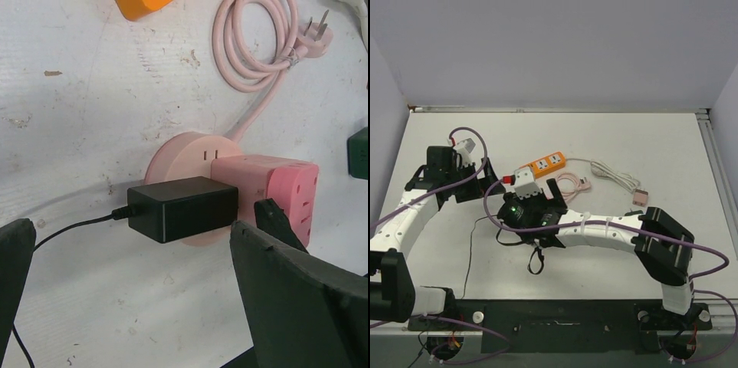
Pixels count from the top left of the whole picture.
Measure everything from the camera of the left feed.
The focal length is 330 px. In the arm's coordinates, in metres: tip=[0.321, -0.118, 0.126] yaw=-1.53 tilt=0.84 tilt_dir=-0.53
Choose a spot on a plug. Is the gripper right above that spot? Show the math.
Plug: at (182, 208)
Going straight down, the gripper lands at: (54, 182)
Offset right in the image ≈ 0.065 m
Offset up in the image ≈ -0.012 m
Image right, in the arm's axes = (cos(yaw), sin(yaw)) = (cos(-1.53), sin(-1.53)) = (0.041, -0.999)
Image up, in the arm's axes = (-sin(yaw), cos(yaw)) = (0.999, 0.041)
Move = offset right × image right + offset up × image up = 0.065 × (0.041, -0.999) + (-0.012) × (0.999, 0.041) = (-0.009, -0.065) m
Target = tip + move = (0.321, -0.118) + (-0.009, -0.065) = (0.312, -0.183) m
Distance to move = √((-0.009)² + (-0.065)²) = 0.066 m
Lined up (within 0.02 m)? 0.066 ≥ 0.02, so no
